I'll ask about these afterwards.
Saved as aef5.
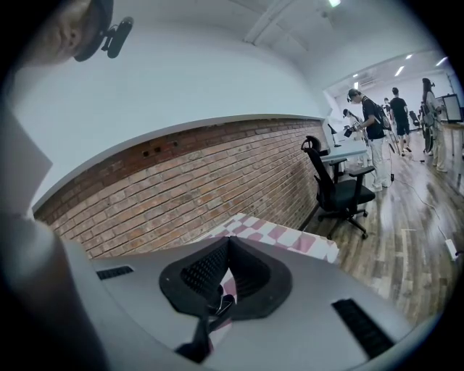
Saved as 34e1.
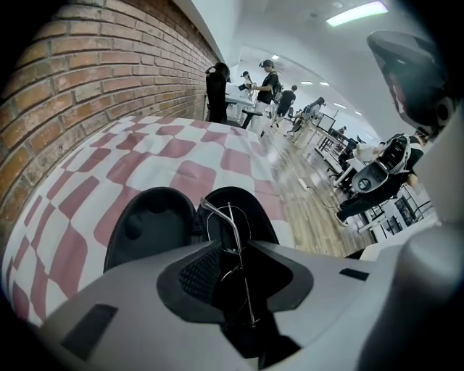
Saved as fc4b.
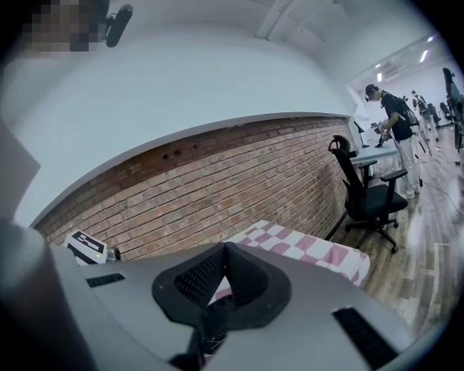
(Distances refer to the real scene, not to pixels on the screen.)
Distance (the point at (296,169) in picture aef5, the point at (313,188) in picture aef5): 0.553 metres
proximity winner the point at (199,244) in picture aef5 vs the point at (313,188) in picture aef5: the point at (199,244) in picture aef5
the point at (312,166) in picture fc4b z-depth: 1.004 metres
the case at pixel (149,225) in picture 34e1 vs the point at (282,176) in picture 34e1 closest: the case at pixel (149,225) in picture 34e1
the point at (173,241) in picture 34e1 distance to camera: 0.101 metres
